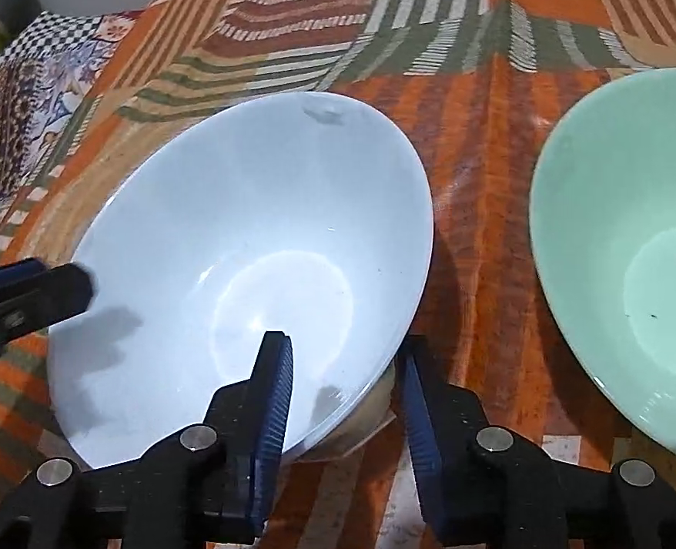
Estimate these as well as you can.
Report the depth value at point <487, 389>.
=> I'd estimate 148 mm.
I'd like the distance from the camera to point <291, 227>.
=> It's about 182 mm away.
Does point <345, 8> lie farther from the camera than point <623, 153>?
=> yes
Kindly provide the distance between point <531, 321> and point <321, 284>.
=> It's about 76 mm.
